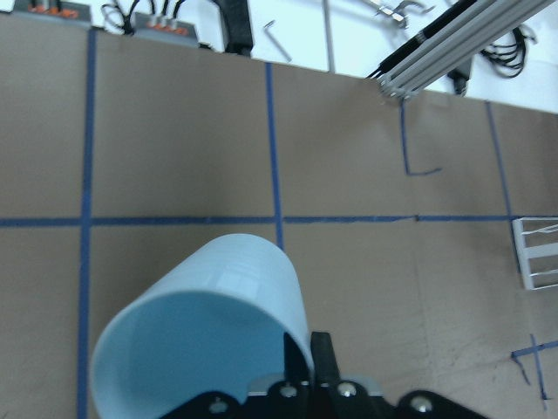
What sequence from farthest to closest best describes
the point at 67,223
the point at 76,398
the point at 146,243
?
1. the point at 146,243
2. the point at 67,223
3. the point at 76,398

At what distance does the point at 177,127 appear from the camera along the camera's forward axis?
0.58m

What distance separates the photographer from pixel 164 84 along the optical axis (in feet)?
1.94

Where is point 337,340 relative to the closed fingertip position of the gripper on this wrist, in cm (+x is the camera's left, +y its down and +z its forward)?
(-6.7, 13.0, 41.9)

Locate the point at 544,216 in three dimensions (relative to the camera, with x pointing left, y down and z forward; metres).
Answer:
(-0.557, 0.015, 0.855)

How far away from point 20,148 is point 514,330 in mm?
870

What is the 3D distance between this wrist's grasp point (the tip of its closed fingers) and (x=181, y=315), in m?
0.07

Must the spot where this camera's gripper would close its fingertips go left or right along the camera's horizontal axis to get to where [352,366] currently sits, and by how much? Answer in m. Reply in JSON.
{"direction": "right", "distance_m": 0.089}

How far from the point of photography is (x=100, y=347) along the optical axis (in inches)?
6.01

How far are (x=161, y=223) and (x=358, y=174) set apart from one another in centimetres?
34.3

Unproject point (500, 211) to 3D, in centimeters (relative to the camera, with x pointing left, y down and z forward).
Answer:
(-43.2, 0.5, 80.1)

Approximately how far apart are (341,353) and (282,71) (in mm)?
443

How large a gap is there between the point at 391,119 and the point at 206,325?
624 millimetres

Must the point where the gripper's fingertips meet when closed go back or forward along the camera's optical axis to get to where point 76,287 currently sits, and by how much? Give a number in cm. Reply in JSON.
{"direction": "forward", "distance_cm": 28.2}

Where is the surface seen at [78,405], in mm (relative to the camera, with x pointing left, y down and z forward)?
(207, 199, 406)

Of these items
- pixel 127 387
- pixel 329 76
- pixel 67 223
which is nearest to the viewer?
pixel 127 387

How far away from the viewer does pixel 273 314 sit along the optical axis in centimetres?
13.2

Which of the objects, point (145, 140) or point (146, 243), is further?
point (145, 140)

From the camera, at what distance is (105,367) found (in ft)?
0.52

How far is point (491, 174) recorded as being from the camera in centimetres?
81.1

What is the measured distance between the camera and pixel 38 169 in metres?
0.47

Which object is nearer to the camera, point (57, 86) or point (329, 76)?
point (57, 86)

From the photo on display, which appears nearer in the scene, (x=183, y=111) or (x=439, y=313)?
(x=183, y=111)

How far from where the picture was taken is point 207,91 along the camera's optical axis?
625 millimetres

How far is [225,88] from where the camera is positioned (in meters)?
0.64

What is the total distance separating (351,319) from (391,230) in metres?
0.19

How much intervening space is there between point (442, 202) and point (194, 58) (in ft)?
1.64
